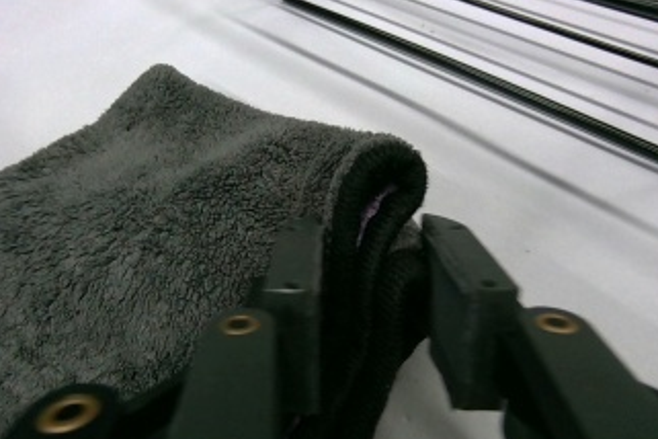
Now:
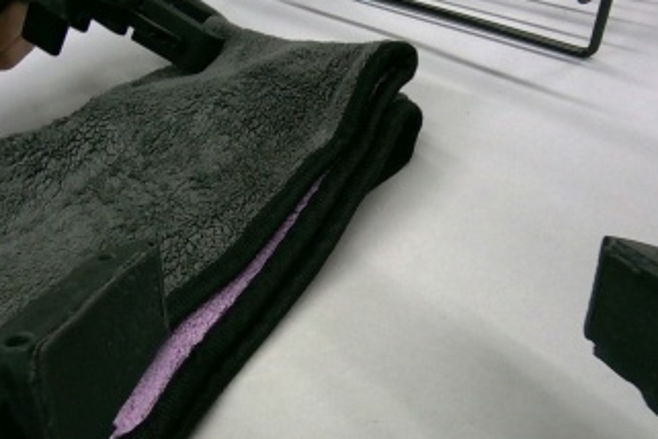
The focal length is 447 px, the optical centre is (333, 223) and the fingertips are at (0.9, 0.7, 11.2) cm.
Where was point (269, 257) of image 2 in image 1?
out of view
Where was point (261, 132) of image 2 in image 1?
[218, 299]
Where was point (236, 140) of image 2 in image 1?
[180, 313]
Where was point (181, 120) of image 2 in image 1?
[90, 272]
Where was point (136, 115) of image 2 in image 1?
[19, 256]
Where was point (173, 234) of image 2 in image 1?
out of view
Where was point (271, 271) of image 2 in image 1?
out of view
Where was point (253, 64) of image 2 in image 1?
[203, 168]
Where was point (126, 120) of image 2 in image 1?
[3, 261]
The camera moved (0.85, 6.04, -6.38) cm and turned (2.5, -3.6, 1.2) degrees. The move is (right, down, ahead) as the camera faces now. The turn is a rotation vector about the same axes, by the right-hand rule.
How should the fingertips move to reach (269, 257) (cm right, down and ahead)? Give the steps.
Match in image 1: out of view, so can't triangulate
Depth by eye ~ 15.5 cm
Right of the camera = (x - centre x) * depth / focal length = (269 - 333) * 15.5 / 447 = -2.2 cm
Down from the camera = (y - centre y) * depth / focal length = (257 - 223) * 15.5 / 447 = 1.2 cm
From the fingertips = (right, down, depth) - fingertips = (-2.2, 1.2, 15.5) - (0.9, 0.7, 11.2) = (-3.1, 0.5, 4.3) cm
Is that point where the fingertips would close? no
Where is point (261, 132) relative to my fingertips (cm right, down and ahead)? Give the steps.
Match in image 1: (218, 299)
Lens distortion: small
Without the rotation = (218, 299) rotated by (-2.5, 3.6, -1.2) degrees = (248, 320)
Disparity in y = 320 - 132 = 188 px
Pixels from centre = 320 - 223 = 97 px
Depth = (focal length * move down - pixels from centre * move ahead) / disparity = (447 * 6.04 - 97 * (-6.38)) / 188 = (2699.88 - (-618.86)) / 188 = 3318.74 / 188 = 17.7 cm
Right of the camera = (x - centre x) * depth / focal length = (261 - 333) * 17.7 / 447 = -2.9 cm
Down from the camera = (y - centre y) * depth / focal length = (132 - 223) * 17.7 / 447 = -3.6 cm
From the fingertips = (right, down, depth) - fingertips = (-2.9, -3.6, 17.7) - (0.9, 0.7, 11.2) = (-3.8, -4.3, 6.5) cm
Is that point where the fingertips would close? no
